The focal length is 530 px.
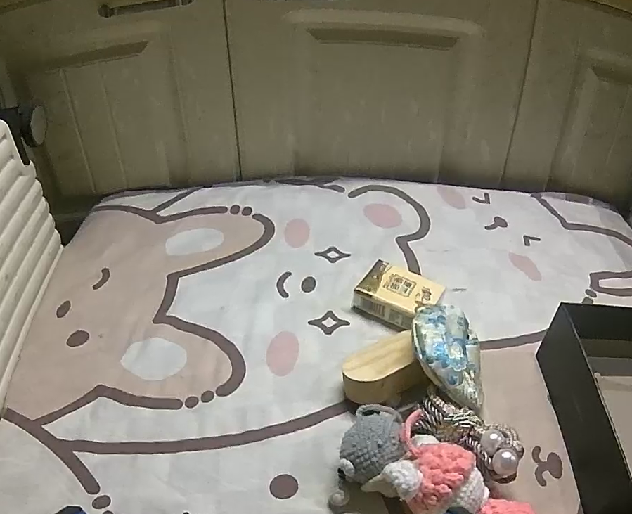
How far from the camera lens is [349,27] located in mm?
568

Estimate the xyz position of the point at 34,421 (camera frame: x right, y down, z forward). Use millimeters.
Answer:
(-256, 139, 410)

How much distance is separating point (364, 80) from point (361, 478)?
0.459 metres

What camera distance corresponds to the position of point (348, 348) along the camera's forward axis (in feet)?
1.536

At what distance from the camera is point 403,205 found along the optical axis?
0.642 meters

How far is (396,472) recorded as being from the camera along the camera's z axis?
0.314 metres

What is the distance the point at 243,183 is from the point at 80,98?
0.240 meters

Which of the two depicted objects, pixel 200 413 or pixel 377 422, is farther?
pixel 200 413

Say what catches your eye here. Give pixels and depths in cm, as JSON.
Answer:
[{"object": "yellow carton", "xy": [395, 292], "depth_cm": 48.8}, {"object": "wooden block", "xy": [375, 375], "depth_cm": 40.5}, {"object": "blue floral pouch", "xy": [450, 353], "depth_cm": 38.6}, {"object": "cartoon-print mat", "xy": [159, 410], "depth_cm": 41.6}, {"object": "grey crochet toy", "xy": [368, 445], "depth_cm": 34.1}]

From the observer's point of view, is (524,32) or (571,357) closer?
(571,357)

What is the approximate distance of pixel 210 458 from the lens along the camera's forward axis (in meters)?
0.380

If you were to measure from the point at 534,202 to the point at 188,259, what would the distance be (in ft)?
1.485

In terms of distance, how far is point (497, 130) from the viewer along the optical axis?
2.145 ft

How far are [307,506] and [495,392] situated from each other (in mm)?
197

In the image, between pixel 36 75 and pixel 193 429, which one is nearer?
pixel 193 429

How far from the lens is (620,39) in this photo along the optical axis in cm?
55.3

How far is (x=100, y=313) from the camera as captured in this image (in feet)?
1.665

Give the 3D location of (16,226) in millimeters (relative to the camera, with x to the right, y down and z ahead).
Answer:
(-313, -47, 495)
